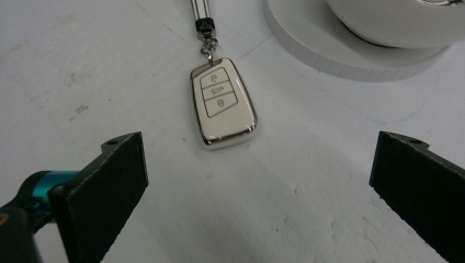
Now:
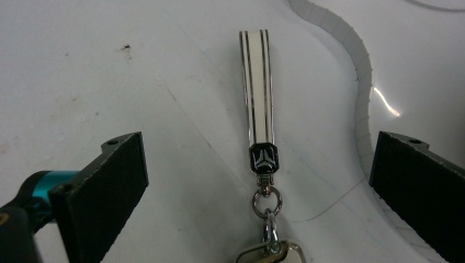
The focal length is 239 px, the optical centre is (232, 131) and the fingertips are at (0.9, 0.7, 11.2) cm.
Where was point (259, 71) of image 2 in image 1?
out of view
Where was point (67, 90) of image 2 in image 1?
[64, 11]
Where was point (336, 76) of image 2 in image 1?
out of view
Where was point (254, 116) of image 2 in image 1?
[197, 4]
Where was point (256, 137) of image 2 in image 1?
[199, 15]
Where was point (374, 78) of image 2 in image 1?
out of view
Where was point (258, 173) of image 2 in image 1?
[202, 32]
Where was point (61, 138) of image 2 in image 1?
[62, 37]
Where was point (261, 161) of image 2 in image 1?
[203, 26]
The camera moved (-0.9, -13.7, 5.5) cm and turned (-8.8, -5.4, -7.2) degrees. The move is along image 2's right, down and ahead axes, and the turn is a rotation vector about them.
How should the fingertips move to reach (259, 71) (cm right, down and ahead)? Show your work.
In image 1: out of view, so can't triangulate
Depth: about 13.8 cm
Right of the camera = (x - centre x) * depth / focal length = (259 - 232) * 13.8 / 239 = 1.6 cm
Down from the camera = (y - centre y) * depth / focal length = (71 - 131) * 13.8 / 239 = -3.5 cm
From the fingertips = (right, down, depth) - fingertips = (1.6, -3.5, 13.8) - (0.9, 0.7, 11.2) = (0.7, -4.2, 2.6) cm
If I closed now, would that point be between the fingertips? no
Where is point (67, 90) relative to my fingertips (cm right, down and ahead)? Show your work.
In image 1: (64, 11)
Lens distortion: small
Without the rotation = (64, 11) rotated by (8.8, 5.4, 7.2) degrees = (100, -50)
Parallax in y = -50 - 90 = -140 px
Pixels from centre = -50 - 131 = -181 px
Depth = (focal length * move down - pixels from centre * move ahead) / parallax = (239 * (-13.7) - (-181) * 5.5) / (-140) = (-3274.3 - (-995.5)) / (-140) = -2278.8 / (-140) = 16.3 cm
Right of the camera = (x - centre x) * depth / focal length = (67 - 232) * 16.3 / 239 = -11.3 cm
Down from the camera = (y - centre y) * depth / focal length = (90 - 131) * 16.3 / 239 = -2.8 cm
From the fingertips = (right, down, depth) - fingertips = (-11.3, -2.8, 16.3) - (0.9, 0.7, 11.2) = (-12.2, -3.5, 5.1) cm
If I closed now, would that point be between the fingertips? no
